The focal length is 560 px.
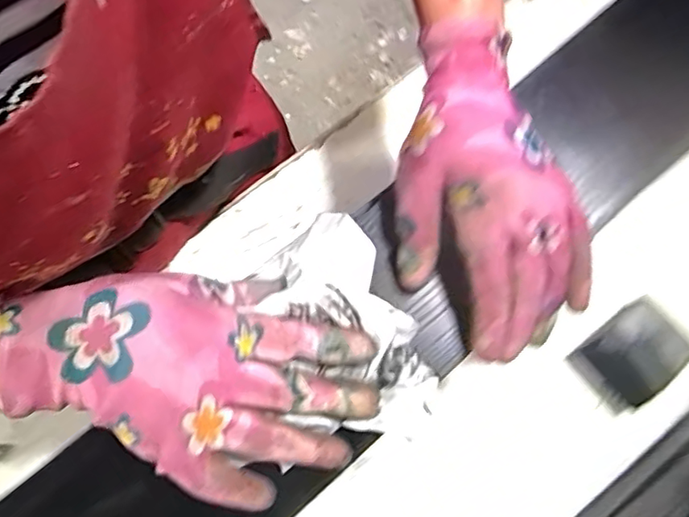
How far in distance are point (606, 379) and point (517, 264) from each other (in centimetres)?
18.2

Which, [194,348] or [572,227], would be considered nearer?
[194,348]

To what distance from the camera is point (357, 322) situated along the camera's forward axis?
0.957 feet

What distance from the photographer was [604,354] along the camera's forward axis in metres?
0.42

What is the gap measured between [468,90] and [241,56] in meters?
0.12

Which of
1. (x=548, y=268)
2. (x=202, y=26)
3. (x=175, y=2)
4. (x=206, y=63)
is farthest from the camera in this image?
(x=548, y=268)

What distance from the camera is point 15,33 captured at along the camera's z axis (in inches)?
6.96

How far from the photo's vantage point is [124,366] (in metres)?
0.26

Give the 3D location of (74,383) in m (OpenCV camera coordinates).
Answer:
(-0.127, 0.059, 0.258)

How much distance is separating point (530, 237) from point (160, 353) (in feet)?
0.63

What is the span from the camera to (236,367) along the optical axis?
0.872 feet

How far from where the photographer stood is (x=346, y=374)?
29.5 cm

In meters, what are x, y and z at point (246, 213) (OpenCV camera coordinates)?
(-0.082, -0.038, 0.464)

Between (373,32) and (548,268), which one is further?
(373,32)

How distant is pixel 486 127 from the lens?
295 millimetres

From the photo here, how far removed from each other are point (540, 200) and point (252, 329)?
0.16m

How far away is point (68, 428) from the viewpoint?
413 millimetres

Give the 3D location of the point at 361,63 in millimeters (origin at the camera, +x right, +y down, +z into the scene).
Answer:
(41, -504, 1458)

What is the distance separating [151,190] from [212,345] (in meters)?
0.10

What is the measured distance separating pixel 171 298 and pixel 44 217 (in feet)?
0.27

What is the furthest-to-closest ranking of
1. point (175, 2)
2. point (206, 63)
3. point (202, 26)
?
1. point (206, 63)
2. point (202, 26)
3. point (175, 2)

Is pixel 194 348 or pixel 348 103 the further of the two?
pixel 348 103

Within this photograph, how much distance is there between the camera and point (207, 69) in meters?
0.28
